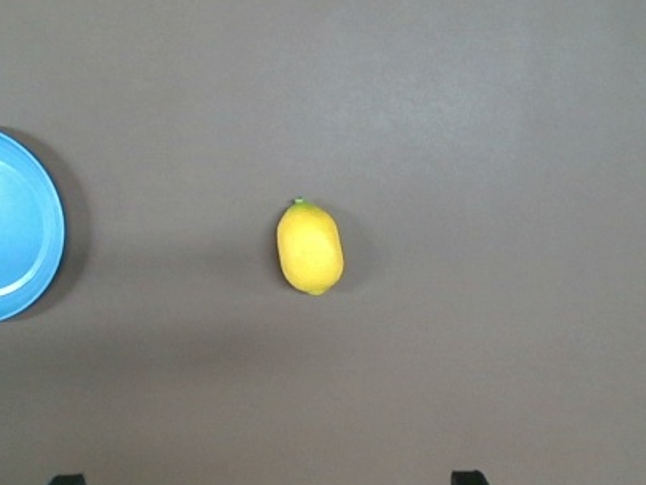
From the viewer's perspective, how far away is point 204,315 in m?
0.63

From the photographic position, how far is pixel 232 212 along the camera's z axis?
24.28 inches

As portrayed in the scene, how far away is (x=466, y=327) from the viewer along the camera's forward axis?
633mm

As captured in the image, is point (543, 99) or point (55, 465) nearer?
point (543, 99)

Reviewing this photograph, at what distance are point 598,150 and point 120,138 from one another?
18.53 inches

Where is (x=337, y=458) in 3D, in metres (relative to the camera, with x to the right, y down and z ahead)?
(0.015, 0.230, 0.651)

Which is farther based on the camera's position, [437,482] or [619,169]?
[437,482]

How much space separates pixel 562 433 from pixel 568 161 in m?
0.28

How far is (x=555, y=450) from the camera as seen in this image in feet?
2.14

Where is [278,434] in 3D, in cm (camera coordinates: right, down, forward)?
(-4.7, 20.4, 64.7)

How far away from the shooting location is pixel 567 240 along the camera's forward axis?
62.2 centimetres

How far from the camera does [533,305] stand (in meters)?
0.63

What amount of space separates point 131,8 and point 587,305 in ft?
1.77

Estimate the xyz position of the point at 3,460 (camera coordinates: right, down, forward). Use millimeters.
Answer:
(-344, 235, 649)

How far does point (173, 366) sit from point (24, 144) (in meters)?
0.27

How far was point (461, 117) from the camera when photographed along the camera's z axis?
1.986 ft

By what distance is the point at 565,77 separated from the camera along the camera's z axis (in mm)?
601

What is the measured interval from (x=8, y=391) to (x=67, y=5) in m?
0.40

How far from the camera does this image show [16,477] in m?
0.65

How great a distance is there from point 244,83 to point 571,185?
337 millimetres
